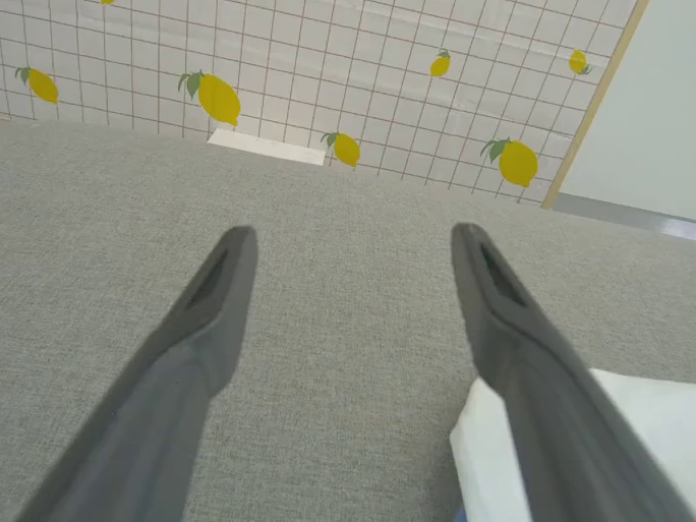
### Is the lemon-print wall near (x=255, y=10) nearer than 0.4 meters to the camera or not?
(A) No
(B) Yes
(A)

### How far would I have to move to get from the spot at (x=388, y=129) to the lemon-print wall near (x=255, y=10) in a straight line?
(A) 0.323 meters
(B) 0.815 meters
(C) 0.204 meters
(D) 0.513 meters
(A)

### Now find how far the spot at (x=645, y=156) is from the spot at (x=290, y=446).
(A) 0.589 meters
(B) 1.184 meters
(B)

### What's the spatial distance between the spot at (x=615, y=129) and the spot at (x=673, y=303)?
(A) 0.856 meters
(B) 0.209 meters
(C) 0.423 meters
(A)

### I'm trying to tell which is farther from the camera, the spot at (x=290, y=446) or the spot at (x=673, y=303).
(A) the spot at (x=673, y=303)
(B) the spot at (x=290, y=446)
(A)

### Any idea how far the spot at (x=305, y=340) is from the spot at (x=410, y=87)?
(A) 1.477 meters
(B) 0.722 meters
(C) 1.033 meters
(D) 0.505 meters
(B)

